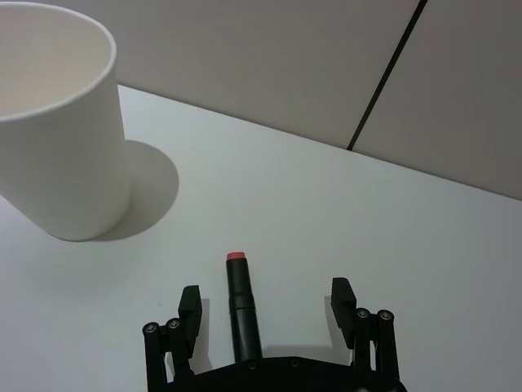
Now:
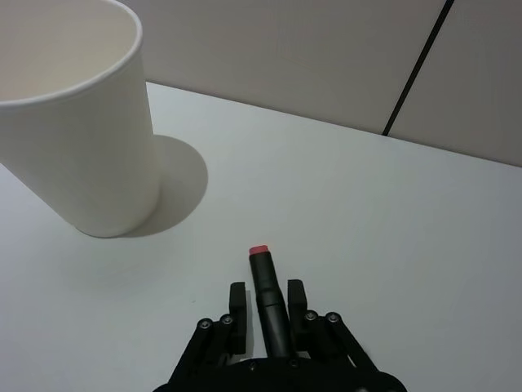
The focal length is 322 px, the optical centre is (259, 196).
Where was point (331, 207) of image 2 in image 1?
[295, 216]
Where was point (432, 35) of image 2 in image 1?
[391, 63]
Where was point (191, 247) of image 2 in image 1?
[160, 252]
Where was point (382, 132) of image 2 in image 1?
[347, 147]
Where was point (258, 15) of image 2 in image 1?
[231, 32]
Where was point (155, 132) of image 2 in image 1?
[126, 138]
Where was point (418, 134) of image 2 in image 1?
[379, 149]
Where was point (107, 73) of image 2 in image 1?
[81, 94]
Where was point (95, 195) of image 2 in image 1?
[66, 202]
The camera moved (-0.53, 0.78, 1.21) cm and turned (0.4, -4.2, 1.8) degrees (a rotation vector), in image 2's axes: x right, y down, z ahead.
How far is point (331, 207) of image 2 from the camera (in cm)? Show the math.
Same point in image 1: (295, 216)
Lens distortion: small
Corrected for the turn = (295, 216) rotated by (-0.4, 4.2, -1.8) degrees = (320, 217)
Shift in x = 320 - 331 = -11 px
Pixels from centre = 320 - 259 = 61 px
Depth = (focal length * move right - pixels from centre * move ahead) / shift = (322 * (-0.53) - 61 * 1.21) / (-11) = (-170.66 - 73.81) / (-11) = -244.47 / (-11) = 22.2 cm
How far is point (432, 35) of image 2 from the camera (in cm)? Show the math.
Same point in image 1: (391, 63)
Lens distortion: small
Corrected for the turn = (391, 63) rotated by (-0.4, 4.2, -1.8) degrees = (415, 57)
Shift in y = 57 - 35 = 22 px
Pixels from centre = 57 - 196 = -139 px
Depth = (focal length * move down - pixels from centre * move ahead) / shift = (322 * 0.78 - (-139) * 1.21) / 22 = (251.16 - (-168.19)) / 22 = 419.35 / 22 = 19.1 cm
